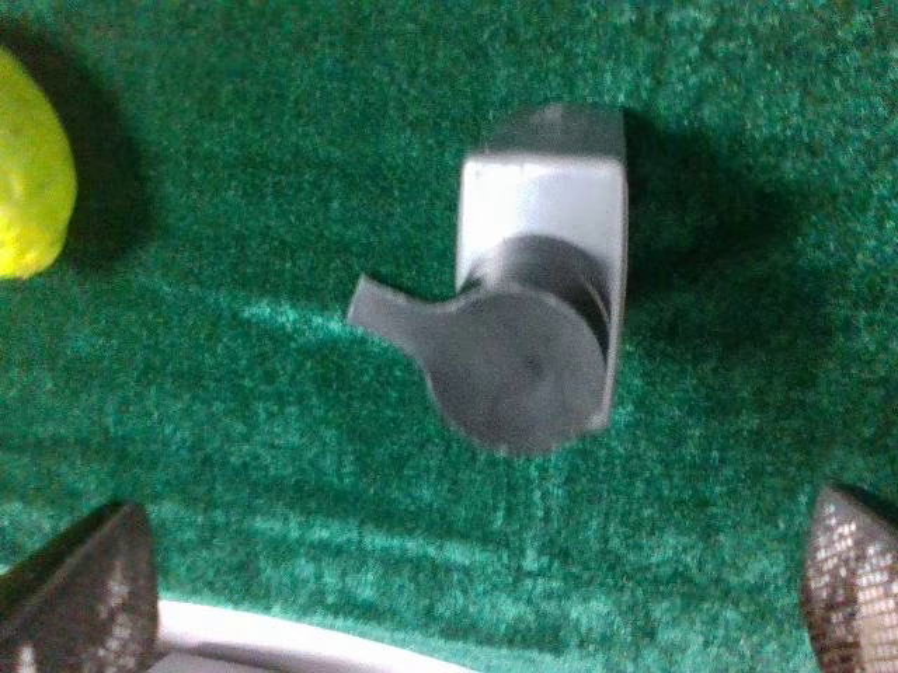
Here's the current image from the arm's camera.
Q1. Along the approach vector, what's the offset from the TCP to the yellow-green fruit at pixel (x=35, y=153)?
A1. The forward distance from the fingertips along the tool axis to the yellow-green fruit at pixel (x=35, y=153) is 17.0 cm.

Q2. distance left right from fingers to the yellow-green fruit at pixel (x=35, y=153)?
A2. For the fingers to line up with the yellow-green fruit at pixel (x=35, y=153), the hand should shift 13.2 cm to the left.

